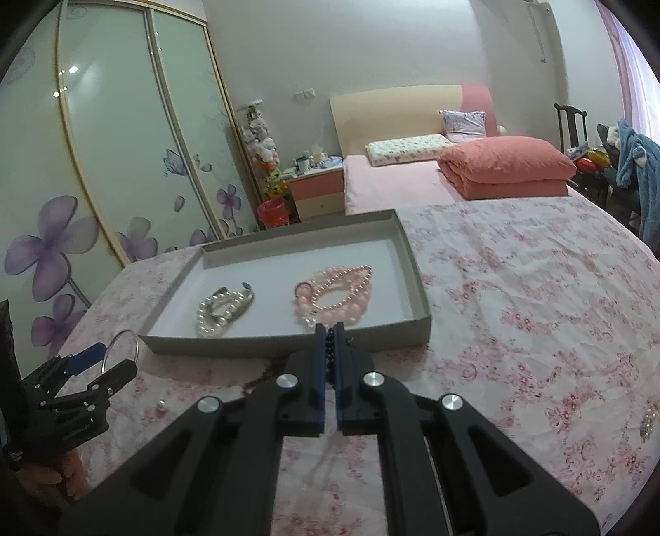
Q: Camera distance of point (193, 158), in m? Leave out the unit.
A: 1.40
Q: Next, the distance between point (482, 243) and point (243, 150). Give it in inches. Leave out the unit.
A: 91
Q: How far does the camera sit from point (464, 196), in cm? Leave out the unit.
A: 107
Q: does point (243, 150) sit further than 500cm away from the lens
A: No.
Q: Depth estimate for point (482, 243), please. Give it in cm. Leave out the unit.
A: 29
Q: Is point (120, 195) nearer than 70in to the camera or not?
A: Yes.
